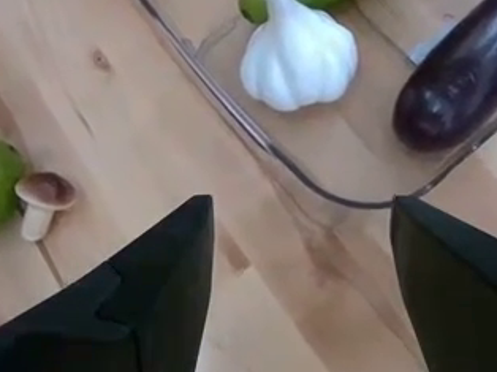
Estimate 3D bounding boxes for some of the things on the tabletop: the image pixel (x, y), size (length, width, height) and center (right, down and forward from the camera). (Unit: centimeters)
- brown mushroom: [43, 195]; [3.5, 2.4, 2.3]; [-10.8, 1.0, 27.6] cm

